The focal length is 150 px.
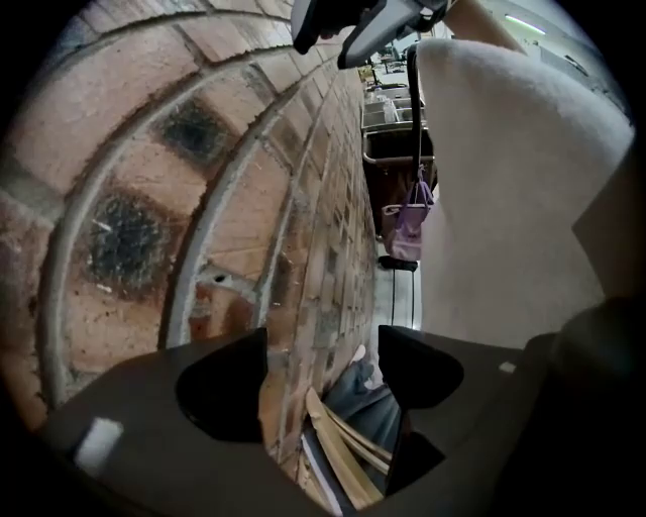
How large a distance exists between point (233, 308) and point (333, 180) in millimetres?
275

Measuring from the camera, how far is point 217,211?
7.9 centimetres

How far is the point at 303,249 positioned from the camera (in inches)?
6.95

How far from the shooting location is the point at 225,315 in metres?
0.084

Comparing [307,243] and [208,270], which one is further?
[307,243]

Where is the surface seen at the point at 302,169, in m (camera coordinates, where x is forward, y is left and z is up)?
(0.170, 0.026, 0.109)

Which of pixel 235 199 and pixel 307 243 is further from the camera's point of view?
pixel 307 243

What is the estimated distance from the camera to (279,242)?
0.447 feet

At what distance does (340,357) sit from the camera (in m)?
0.338

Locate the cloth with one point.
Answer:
[505,182]

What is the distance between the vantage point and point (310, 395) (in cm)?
18.2

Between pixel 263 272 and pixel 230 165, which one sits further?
pixel 263 272

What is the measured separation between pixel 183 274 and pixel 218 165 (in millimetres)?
68

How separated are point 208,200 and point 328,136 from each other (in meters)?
0.284

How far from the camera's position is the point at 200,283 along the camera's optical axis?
0.070 metres

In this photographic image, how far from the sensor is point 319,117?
21.2 cm

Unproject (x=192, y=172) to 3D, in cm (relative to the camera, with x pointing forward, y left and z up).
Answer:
(6.1, 7.1, 4.7)

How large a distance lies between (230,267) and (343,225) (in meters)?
0.285
